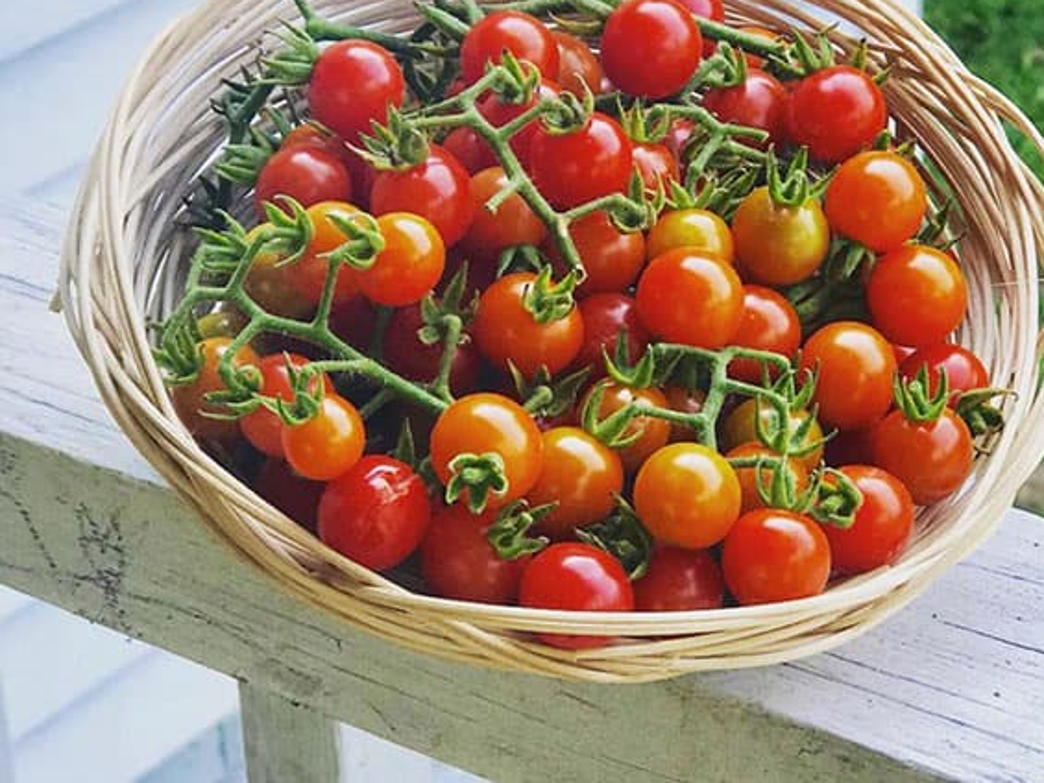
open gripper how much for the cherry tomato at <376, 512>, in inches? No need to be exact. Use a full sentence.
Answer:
The physical width of the cherry tomato at <376, 512> comes out to 1 inch.
